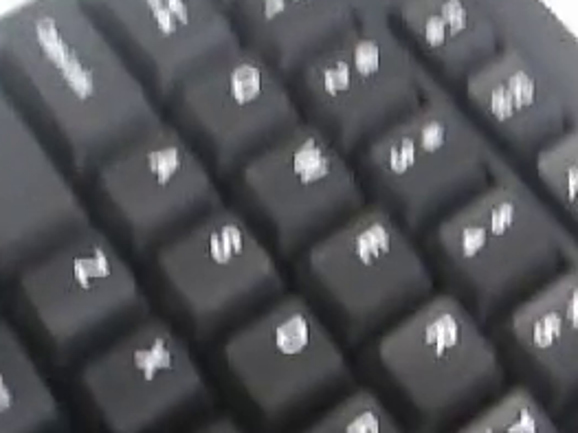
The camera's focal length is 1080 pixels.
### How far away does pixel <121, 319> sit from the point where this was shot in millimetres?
174

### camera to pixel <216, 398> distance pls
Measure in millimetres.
168

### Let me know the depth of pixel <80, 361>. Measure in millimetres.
172

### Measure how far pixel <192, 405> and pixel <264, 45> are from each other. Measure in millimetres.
66

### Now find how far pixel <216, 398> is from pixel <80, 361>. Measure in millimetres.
22

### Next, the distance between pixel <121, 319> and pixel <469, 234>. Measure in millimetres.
56

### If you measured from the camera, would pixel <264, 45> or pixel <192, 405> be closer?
pixel <192, 405>

